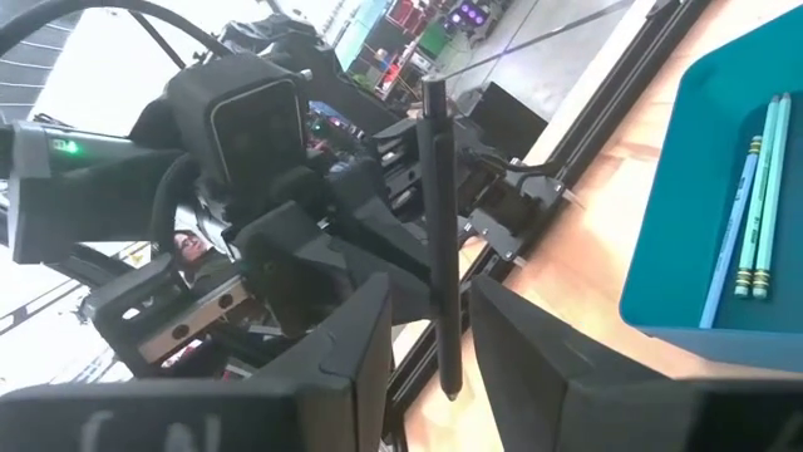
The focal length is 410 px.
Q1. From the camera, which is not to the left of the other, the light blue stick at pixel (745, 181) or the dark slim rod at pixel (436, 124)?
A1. the light blue stick

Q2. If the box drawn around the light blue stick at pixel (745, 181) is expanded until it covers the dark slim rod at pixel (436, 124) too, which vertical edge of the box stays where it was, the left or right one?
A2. right

